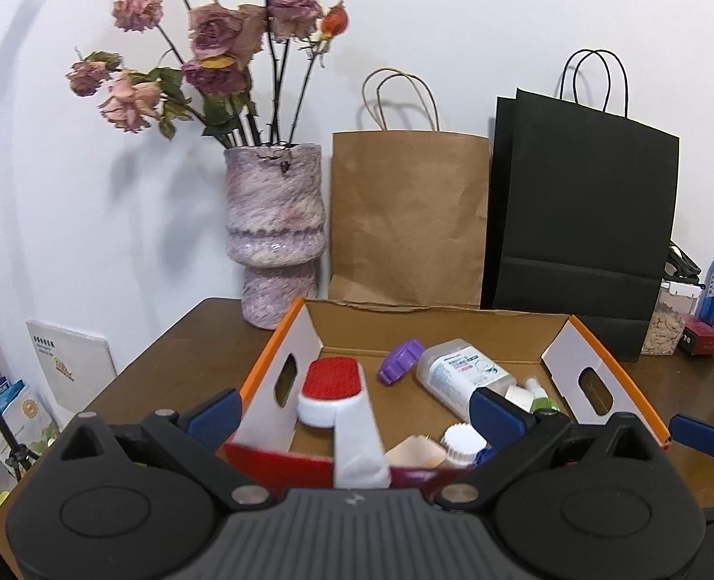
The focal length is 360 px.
**Question:** What's the z-distance of the point at (173, 320) from the camera (cm)? Answer in JSON.
**Answer:** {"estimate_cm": 62.7}

**Question:** What's the z-distance of the point at (359, 253) from the camera (cm)? Answer in JSON.
**Answer:** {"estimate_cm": 46.7}

**Question:** What's the z-distance of the point at (128, 350) from the camera (cm)? Answer in JSON.
**Answer:** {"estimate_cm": 68.4}

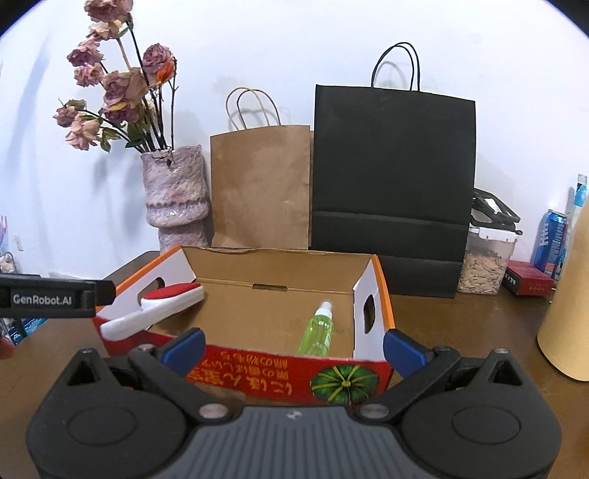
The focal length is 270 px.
**Question:** What's the z-distance of the point at (233, 223) from the camera (cm)? Answer in JSON.
**Answer:** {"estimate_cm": 50.1}

**Question:** What's the z-distance of the point at (448, 91) from the camera (cm)? Answer in JSON.
**Answer:** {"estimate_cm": 36.7}

**Question:** What's the z-distance of the point at (306, 341) from the camera (cm)? Answer in JSON.
**Answer:** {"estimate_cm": 29.5}

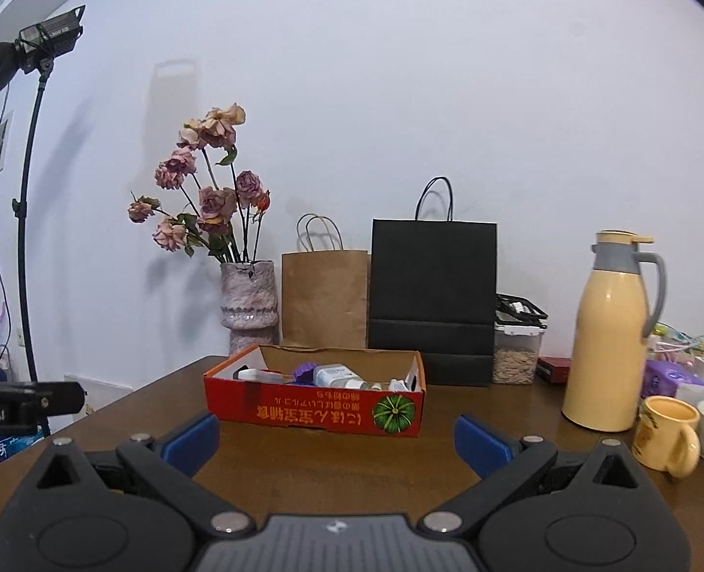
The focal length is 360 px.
**Question:** What's the z-distance of the point at (554, 260) from the camera (cm)? Answer in JSON.
**Answer:** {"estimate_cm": 74.0}

**Question:** What's the z-distance of the point at (206, 317) from the camera (cm)? Answer in JSON.
**Answer:** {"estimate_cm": 90.7}

**Question:** What's the z-distance of the point at (581, 66) from the camera (cm)? Answer in JSON.
**Answer:** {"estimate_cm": 67.5}

